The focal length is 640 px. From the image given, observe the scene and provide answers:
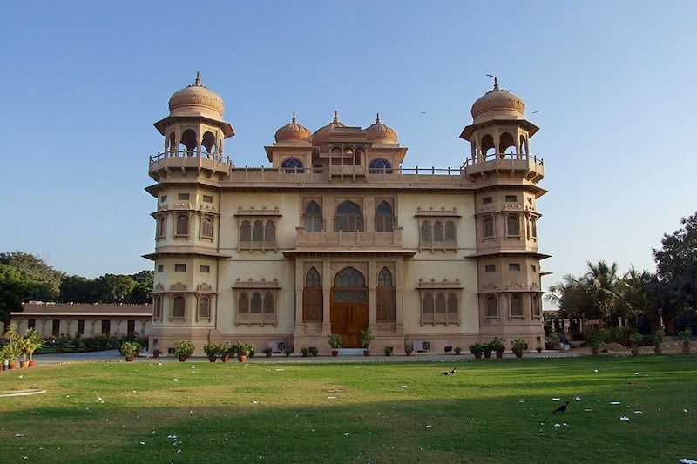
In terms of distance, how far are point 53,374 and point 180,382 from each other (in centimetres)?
512

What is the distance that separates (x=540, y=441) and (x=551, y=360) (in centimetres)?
1816

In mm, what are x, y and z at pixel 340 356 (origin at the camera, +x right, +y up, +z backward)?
(-421, -6332, -32656)

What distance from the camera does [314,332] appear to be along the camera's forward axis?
114 ft

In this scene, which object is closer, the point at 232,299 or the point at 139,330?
the point at 232,299

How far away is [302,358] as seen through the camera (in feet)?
104

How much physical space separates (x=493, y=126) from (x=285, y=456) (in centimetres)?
3178

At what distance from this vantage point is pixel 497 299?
35.5 m

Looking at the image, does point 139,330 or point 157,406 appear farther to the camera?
point 139,330

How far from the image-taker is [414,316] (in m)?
36.1

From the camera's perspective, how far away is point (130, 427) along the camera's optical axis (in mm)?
10297

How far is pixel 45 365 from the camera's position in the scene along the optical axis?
2522cm

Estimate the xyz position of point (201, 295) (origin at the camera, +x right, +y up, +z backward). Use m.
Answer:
(-7.97, -3.45, -34.88)

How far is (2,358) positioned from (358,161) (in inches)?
855

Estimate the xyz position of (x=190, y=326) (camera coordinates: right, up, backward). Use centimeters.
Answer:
(-845, -508, -3434)

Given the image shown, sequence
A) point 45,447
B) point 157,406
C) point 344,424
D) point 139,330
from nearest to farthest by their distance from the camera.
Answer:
1. point 45,447
2. point 344,424
3. point 157,406
4. point 139,330

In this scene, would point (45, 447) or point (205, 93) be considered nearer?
point (45, 447)

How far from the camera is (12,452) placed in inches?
330

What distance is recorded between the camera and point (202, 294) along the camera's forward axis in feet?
114

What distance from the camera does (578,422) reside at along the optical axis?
10.6 meters

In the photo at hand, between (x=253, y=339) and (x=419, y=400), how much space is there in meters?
22.9

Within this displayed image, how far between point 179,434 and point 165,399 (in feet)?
14.9

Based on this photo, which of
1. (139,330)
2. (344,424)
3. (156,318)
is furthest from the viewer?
(139,330)
